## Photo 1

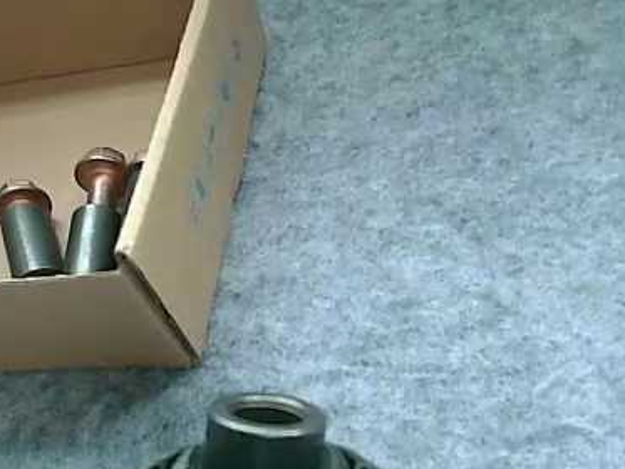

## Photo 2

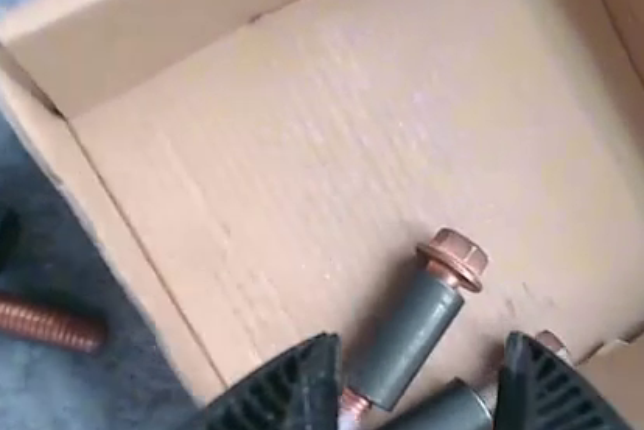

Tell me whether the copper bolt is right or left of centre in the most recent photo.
Right.
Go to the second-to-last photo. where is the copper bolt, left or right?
Left.
